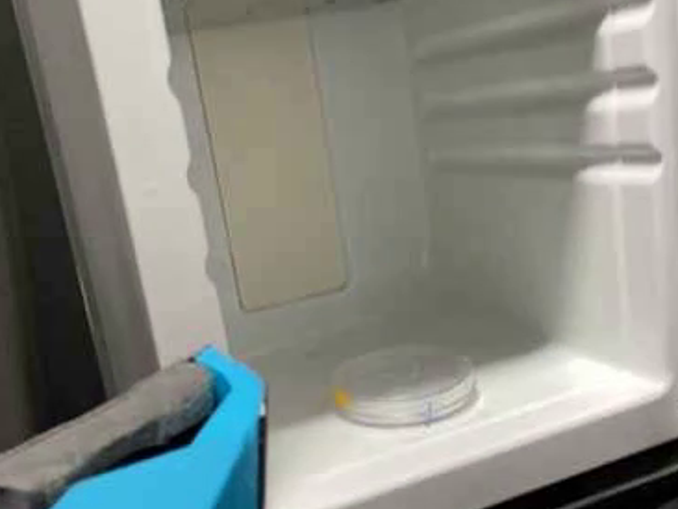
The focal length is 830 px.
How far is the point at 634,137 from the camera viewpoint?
367mm

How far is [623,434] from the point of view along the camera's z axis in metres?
0.368

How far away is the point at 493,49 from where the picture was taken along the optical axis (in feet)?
1.177

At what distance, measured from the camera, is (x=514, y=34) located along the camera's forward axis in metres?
0.356

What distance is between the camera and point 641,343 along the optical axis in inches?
15.08

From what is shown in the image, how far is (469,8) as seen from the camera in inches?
13.96

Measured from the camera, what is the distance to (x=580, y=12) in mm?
356

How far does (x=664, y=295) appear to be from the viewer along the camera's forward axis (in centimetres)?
38.1
